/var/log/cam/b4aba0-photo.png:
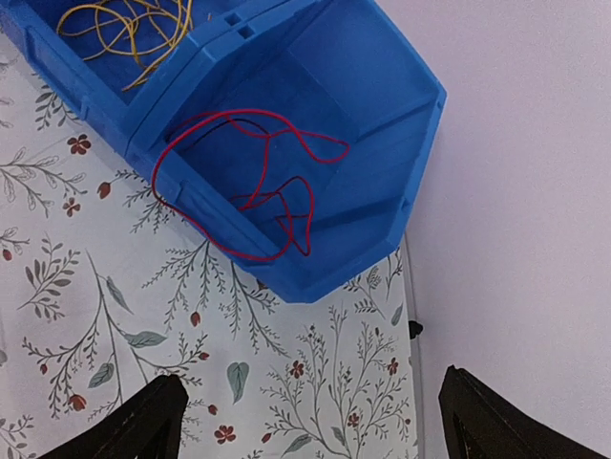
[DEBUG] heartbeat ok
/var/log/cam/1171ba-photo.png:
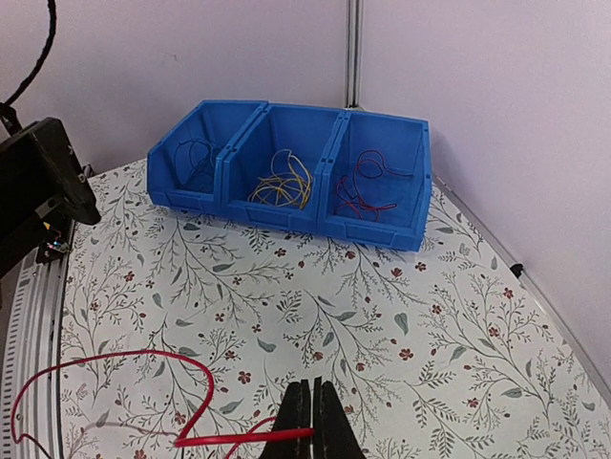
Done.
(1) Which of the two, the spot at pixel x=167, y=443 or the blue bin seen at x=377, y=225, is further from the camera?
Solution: blue bin seen at x=377, y=225
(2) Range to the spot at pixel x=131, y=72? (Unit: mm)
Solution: 605
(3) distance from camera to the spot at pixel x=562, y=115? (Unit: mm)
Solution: 316
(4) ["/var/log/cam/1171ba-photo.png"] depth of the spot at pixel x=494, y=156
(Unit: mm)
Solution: 465
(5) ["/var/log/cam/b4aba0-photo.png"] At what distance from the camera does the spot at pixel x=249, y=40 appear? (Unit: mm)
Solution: 151
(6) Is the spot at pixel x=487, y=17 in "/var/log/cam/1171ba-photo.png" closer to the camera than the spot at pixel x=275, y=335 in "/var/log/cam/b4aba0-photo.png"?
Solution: nope
